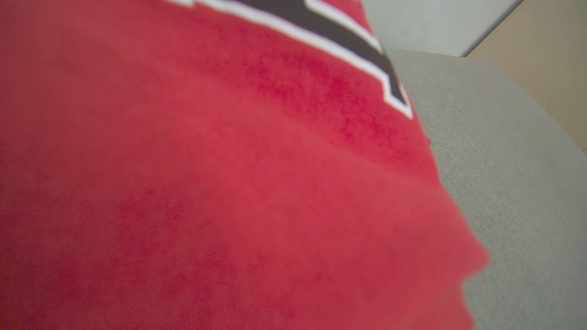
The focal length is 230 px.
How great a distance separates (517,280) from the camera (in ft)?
0.56

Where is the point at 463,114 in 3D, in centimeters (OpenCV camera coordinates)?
(22.1, -8.9, 27.8)

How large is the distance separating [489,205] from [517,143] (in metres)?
0.16

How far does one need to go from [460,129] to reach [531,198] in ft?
0.35

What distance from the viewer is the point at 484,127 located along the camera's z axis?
276 millimetres

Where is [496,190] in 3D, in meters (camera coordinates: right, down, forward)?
(0.212, 0.007, 0.221)

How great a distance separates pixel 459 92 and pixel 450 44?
0.50 meters

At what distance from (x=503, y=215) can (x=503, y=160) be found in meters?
0.09

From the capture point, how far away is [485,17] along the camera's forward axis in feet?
1.86

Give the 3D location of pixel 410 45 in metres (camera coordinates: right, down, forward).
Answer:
(0.339, -0.396, 0.618)

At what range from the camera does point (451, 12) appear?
0.54 meters

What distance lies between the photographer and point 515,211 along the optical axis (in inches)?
8.45

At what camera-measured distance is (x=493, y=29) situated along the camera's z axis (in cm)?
63.2

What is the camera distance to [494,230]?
191 millimetres

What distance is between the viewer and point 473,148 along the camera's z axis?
245mm

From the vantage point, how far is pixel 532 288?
173 millimetres

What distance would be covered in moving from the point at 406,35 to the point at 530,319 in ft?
2.22
